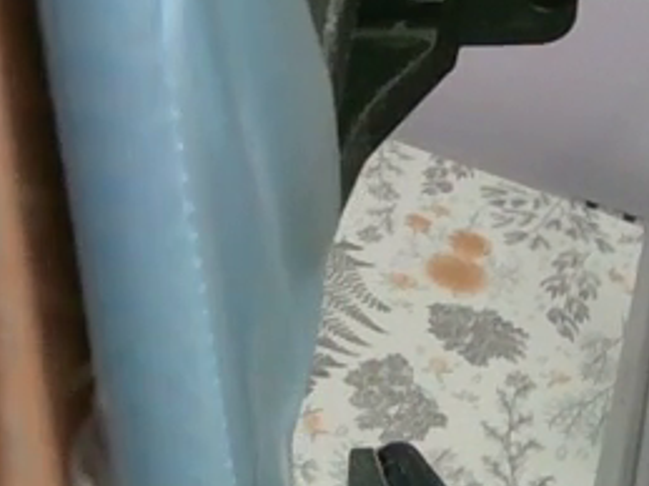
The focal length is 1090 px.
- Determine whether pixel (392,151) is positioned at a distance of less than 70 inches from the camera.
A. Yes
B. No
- A
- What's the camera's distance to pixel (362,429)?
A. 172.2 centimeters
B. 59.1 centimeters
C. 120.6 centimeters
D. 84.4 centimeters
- B
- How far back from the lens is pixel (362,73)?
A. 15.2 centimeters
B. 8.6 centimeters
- A
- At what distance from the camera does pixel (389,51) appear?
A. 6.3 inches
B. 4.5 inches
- A
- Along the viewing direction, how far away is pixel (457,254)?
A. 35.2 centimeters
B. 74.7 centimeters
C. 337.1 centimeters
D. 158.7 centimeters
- B
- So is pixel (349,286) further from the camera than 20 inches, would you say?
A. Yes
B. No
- A
